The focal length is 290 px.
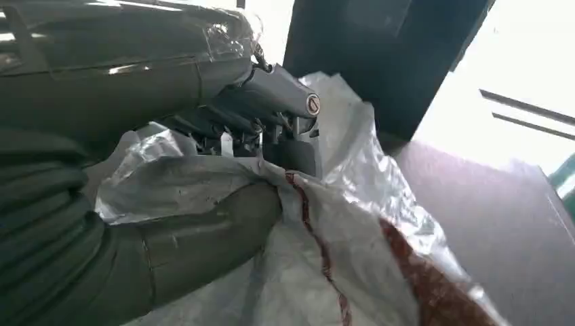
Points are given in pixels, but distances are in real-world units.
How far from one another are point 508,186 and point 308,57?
0.258 meters

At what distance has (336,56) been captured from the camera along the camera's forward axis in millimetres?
304

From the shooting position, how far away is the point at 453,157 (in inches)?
13.17

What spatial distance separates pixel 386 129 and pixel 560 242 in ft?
0.626

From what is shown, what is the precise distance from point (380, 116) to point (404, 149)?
46 millimetres

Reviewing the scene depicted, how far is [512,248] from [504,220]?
3.3cm

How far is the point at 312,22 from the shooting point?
0.948ft

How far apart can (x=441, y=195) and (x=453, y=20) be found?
158 mm

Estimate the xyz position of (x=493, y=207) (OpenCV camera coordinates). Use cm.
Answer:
(19.5, 4.2, 27.8)

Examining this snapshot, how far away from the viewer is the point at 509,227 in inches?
10.18

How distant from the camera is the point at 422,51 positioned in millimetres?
276

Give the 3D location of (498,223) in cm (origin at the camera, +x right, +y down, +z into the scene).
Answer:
(18.8, 5.4, 26.1)

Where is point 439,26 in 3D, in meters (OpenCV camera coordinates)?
(0.133, -0.123, 0.258)

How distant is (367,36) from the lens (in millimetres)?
281

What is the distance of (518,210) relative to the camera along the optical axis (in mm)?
281

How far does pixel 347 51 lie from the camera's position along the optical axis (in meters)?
0.297

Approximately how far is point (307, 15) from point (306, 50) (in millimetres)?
35

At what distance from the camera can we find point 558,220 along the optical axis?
28.3 cm
